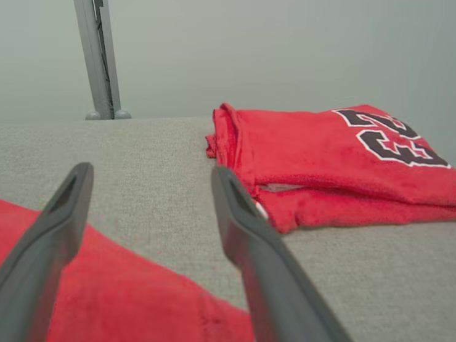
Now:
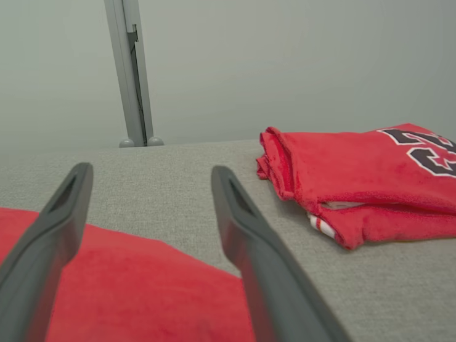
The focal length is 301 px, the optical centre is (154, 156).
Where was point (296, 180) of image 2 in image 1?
[238, 160]
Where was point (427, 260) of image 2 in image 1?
[360, 247]
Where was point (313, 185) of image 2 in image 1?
[254, 165]
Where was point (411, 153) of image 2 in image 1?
[361, 135]
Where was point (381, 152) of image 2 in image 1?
[331, 133]
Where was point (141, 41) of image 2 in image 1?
[106, 6]
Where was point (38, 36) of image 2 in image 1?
out of view
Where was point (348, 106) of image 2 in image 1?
[318, 85]
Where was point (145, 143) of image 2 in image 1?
[112, 116]
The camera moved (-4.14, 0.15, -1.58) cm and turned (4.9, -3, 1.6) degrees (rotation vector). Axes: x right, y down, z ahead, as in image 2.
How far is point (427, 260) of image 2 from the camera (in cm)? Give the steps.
In image 1: (360, 247)
Lens distortion: too large to triangulate
Estimated depth ~ 21.3 cm
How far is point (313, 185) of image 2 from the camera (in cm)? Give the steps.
In image 1: (254, 165)
Lens distortion: small
With the camera's turn undone = (254, 165) rotated by (-4.9, 3, -1.6) degrees = (273, 188)
Disparity in x = 273 - 313 = -40 px
Pixels from centre = 273 - 154 = 119 px
Depth = (focal length * move right - pixels from centre * move ahead) / disparity = (301 * (-4.14) - 119 * (-1.58)) / (-40) = (-1246.14 - (-188.02)) / (-40) = -1058.12 / (-40) = 26.5 cm
